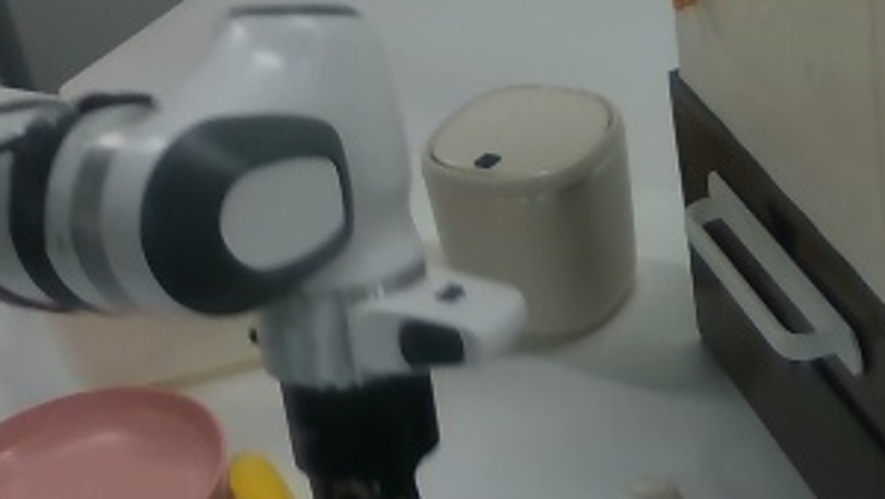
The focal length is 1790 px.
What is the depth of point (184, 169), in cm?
74.7
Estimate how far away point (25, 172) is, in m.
0.787
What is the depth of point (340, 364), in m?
0.848
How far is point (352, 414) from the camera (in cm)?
86.3
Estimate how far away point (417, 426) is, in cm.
88.2
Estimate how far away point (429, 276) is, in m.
0.875
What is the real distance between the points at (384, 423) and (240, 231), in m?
0.150
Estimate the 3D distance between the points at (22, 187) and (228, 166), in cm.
10.3
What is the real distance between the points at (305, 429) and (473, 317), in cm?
10.6
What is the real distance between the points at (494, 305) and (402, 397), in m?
0.065
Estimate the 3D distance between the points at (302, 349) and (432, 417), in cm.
8.2
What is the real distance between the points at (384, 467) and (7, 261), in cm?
20.2
